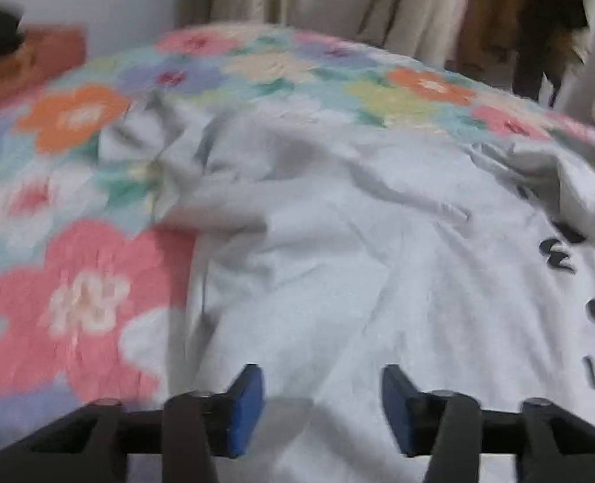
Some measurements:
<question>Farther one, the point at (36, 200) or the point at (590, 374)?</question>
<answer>point at (36, 200)</answer>
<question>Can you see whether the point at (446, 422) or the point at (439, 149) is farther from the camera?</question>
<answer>point at (439, 149)</answer>
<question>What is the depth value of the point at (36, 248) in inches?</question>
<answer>11.5</answer>
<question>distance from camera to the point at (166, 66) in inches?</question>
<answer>25.1</answer>
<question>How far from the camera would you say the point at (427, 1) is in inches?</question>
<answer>37.6</answer>
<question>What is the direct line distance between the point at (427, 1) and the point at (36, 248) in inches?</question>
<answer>41.3</answer>
